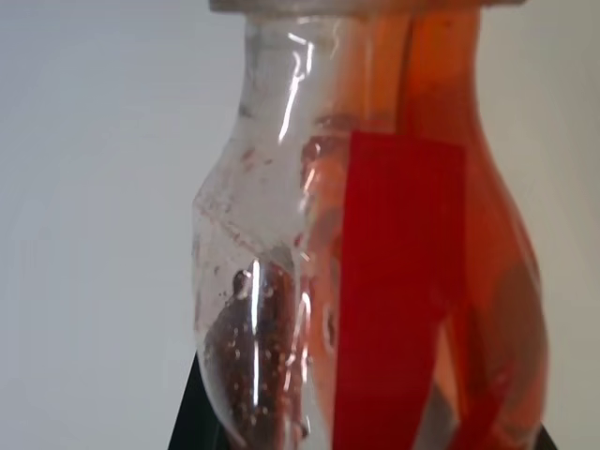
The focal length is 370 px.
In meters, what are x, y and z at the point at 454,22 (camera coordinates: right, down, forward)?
(0.085, -0.113, 0.201)

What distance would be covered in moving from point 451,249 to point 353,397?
125 millimetres

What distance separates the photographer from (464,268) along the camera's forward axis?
185 millimetres

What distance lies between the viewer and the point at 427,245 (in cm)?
18.6

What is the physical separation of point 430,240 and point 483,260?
0.029 meters

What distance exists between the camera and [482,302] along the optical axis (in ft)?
0.600

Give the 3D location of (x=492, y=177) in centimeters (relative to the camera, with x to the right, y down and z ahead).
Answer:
(10.2, -2.6, 19.4)

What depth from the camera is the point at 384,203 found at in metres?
0.190

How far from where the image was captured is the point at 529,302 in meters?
0.187

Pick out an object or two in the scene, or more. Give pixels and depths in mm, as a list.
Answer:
- bottle [376,281]: 176 mm

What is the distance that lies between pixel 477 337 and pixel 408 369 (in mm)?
67

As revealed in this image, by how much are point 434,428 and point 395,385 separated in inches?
0.64

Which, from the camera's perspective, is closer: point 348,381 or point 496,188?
point 348,381

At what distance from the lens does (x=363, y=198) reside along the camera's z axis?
0.622 feet

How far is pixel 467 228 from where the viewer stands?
0.623 feet

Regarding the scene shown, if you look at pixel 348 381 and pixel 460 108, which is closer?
pixel 348 381

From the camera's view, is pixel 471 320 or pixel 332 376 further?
pixel 471 320

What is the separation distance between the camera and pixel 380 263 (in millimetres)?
180
